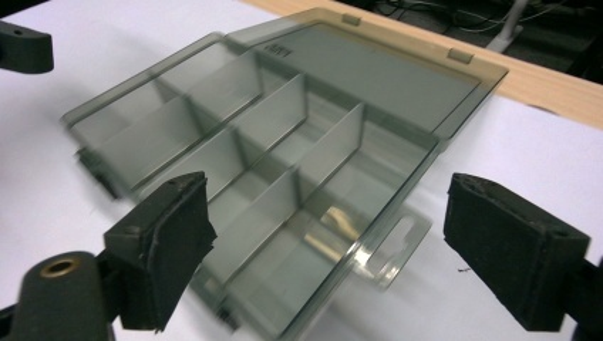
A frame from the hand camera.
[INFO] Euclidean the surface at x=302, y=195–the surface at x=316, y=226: 0.9 in.
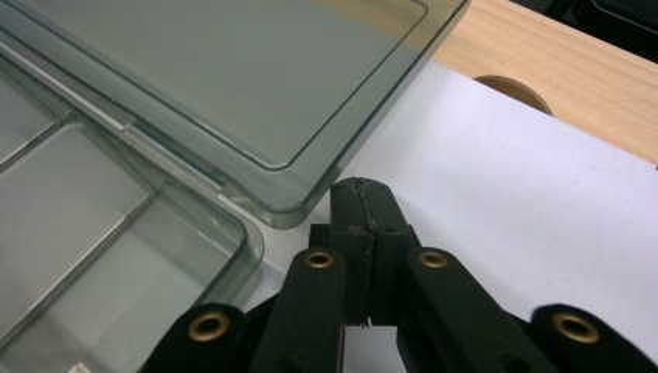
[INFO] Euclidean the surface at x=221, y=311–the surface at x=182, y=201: 2.5 in.
